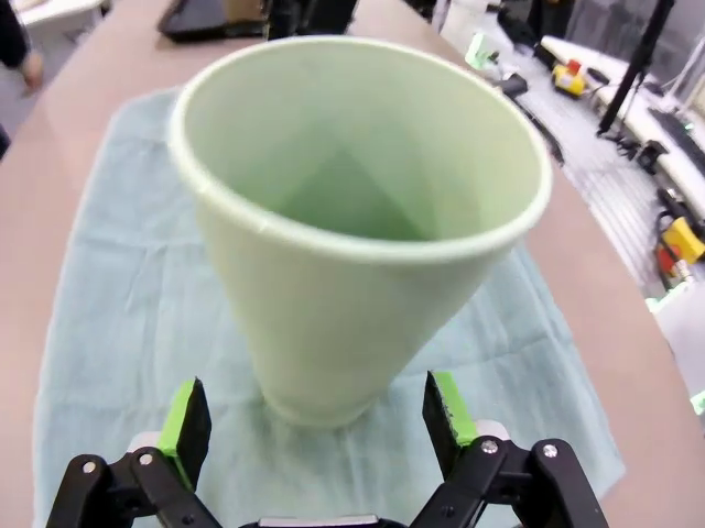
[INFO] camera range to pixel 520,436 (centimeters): 20
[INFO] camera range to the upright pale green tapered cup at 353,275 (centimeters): 6
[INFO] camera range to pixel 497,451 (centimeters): 9
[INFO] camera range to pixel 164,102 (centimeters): 33
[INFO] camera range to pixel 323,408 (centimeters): 15
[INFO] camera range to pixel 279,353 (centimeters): 11
